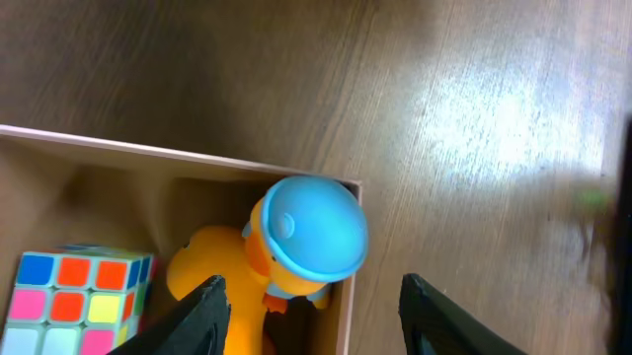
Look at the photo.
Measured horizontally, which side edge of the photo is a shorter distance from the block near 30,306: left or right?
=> left
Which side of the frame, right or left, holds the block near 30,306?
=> left
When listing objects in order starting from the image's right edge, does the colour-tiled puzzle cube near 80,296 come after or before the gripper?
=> after
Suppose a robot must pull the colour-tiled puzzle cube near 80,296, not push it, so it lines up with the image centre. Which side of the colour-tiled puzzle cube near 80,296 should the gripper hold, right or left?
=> right
